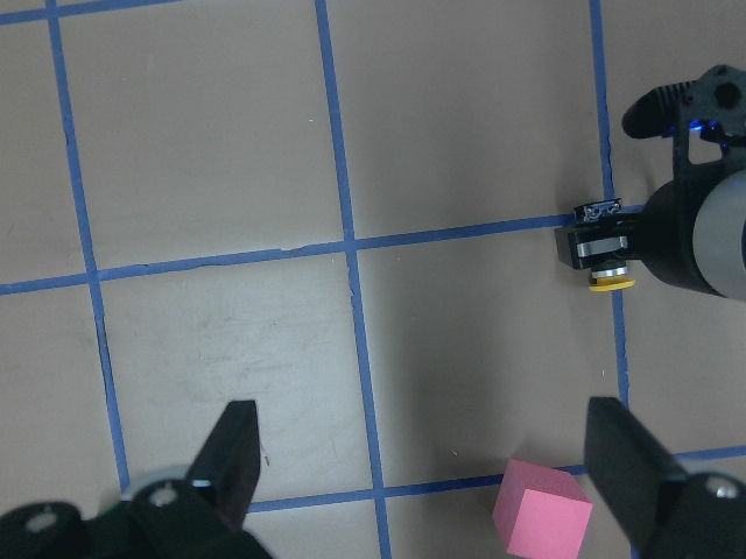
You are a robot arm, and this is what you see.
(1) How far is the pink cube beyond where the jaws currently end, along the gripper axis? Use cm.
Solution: 25.9 cm.
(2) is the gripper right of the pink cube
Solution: No.
